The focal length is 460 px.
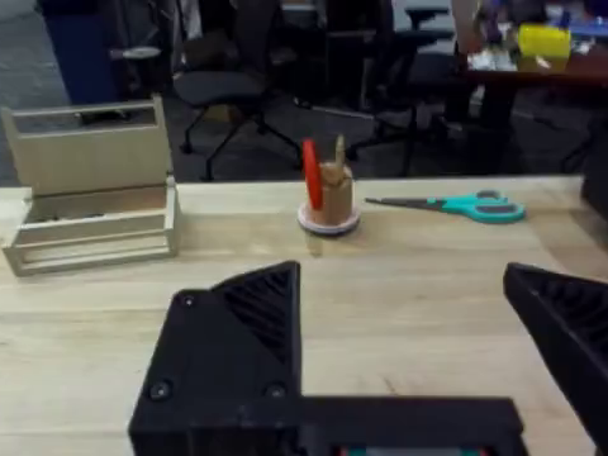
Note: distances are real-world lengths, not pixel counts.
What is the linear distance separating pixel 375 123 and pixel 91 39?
1.937 m

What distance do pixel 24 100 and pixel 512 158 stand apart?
145.81 inches

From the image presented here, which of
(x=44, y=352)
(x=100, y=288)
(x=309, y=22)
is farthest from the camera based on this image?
(x=309, y=22)

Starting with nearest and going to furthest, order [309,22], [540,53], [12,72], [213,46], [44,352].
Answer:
1. [44,352]
2. [540,53]
3. [213,46]
4. [309,22]
5. [12,72]

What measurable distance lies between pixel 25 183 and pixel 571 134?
3.239 meters

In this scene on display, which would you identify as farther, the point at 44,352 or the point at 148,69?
the point at 148,69

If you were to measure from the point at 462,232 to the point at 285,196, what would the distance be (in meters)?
0.248

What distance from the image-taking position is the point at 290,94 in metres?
3.667

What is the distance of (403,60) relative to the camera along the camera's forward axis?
7.044 feet

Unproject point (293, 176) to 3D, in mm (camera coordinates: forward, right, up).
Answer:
(2548, -59, 283)

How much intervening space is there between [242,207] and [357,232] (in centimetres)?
16.8

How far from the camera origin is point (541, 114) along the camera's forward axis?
327.6 cm

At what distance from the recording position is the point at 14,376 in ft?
1.365

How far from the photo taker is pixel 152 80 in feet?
13.087

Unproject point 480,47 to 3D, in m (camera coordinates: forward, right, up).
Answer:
(1.653, 0.630, 0.643)

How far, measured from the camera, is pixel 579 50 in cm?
171.0

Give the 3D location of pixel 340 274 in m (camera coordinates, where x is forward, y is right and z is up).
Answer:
(0.525, 0.041, -0.053)

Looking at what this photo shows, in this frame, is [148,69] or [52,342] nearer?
[52,342]

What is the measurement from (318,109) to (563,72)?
207.2 centimetres

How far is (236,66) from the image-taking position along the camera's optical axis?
2.915 metres

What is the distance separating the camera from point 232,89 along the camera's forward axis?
8.056ft

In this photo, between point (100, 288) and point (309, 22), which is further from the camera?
point (309, 22)

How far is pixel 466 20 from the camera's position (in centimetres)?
190.6
